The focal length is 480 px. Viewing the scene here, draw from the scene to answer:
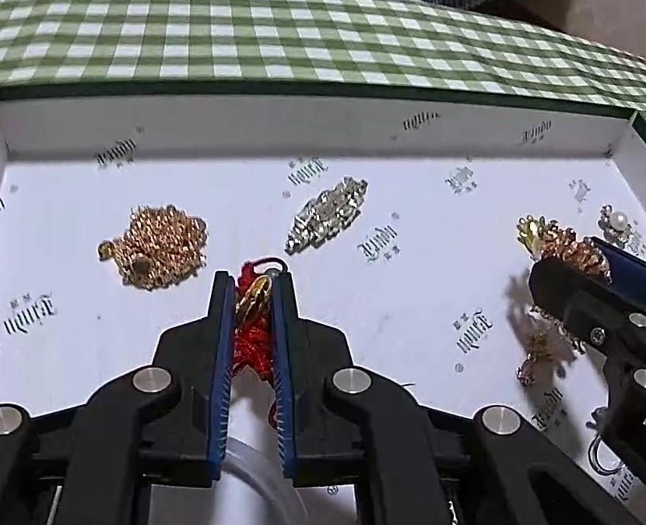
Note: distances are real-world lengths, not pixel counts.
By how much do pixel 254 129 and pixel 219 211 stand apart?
1.43 inches

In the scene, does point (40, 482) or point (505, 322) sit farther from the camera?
point (505, 322)

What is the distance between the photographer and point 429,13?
1.142 feet

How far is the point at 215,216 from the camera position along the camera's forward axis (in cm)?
17.0

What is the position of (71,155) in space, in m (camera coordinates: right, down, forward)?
(-0.099, -0.040, 0.167)

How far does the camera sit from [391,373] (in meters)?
0.15

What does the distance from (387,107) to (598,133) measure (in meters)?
0.14

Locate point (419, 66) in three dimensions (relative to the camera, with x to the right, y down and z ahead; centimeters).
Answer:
(6.6, -12.4, 28.9)

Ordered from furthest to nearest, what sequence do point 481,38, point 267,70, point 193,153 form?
point 481,38 → point 267,70 → point 193,153

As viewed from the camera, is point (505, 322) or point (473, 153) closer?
point (505, 322)

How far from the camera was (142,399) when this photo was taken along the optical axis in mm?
75

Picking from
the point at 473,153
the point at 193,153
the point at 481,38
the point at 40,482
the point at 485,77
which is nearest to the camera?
the point at 40,482

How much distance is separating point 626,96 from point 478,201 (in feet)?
0.92

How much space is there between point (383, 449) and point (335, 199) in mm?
128

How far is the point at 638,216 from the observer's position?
0.753 ft

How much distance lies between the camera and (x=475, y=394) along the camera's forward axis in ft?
0.51

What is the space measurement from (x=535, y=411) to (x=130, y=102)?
0.18 metres

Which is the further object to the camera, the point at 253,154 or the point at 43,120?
the point at 253,154

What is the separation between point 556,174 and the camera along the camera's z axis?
0.23 metres

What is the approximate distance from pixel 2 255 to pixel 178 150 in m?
0.08

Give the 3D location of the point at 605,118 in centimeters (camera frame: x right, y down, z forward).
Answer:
(16.3, -7.1, 22.9)

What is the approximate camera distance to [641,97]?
35.8 cm

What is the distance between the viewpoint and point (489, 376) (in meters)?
0.16
